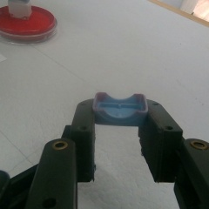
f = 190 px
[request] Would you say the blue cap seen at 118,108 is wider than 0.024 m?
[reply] no
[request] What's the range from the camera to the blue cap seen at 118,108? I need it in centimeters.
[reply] 8.3 cm
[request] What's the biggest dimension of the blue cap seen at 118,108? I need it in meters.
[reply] 0.023 m
